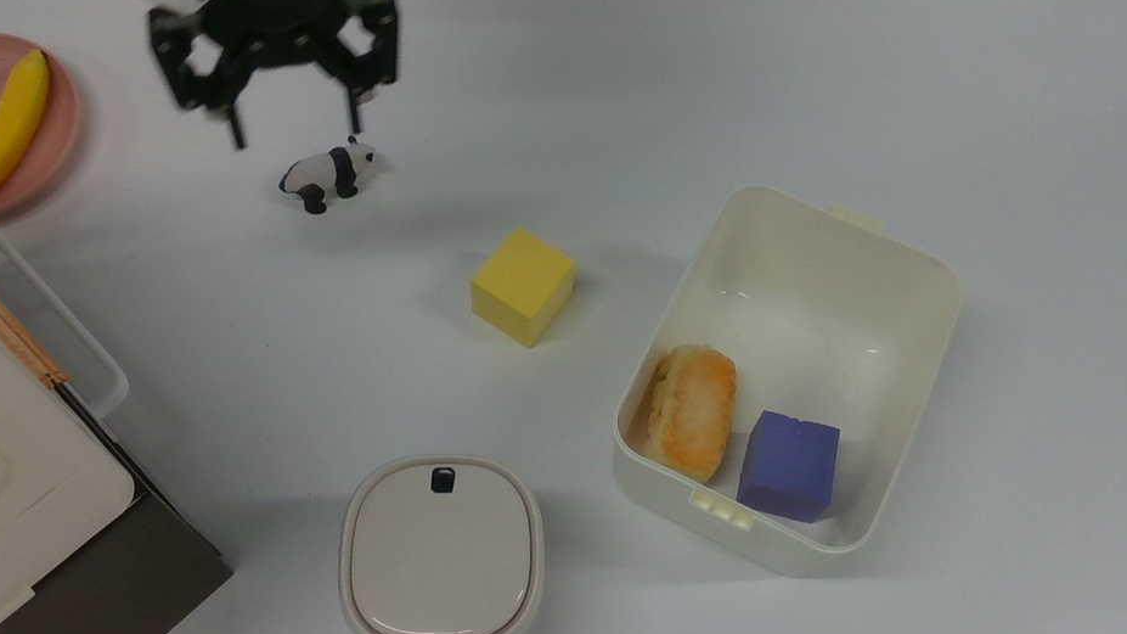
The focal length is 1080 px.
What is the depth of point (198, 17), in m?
0.61
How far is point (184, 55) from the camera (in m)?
0.62
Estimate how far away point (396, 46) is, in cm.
64.5
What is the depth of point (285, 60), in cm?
63.5
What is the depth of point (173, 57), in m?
0.61
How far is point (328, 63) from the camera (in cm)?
63.7
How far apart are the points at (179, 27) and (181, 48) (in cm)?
1.3
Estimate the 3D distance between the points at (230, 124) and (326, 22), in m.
0.11
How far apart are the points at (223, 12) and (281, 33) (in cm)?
4.7
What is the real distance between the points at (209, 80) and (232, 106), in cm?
2.0
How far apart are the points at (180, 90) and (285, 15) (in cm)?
10.3
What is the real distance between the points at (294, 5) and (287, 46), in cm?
6.0
